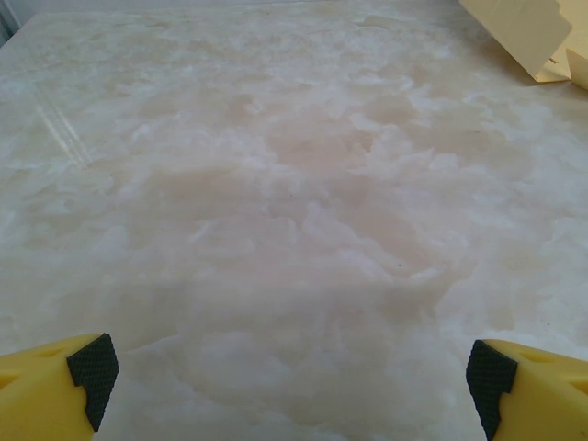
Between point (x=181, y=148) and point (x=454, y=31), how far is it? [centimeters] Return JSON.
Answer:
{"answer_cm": 27.3}
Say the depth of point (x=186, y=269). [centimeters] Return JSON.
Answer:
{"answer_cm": 18.3}
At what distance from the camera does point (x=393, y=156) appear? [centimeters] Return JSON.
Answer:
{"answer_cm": 22.9}
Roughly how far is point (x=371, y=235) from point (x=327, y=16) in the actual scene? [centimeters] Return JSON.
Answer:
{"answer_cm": 27.1}
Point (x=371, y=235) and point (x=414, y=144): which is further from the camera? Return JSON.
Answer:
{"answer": "point (x=414, y=144)"}
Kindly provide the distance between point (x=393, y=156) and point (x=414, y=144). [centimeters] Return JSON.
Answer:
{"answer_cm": 2.0}
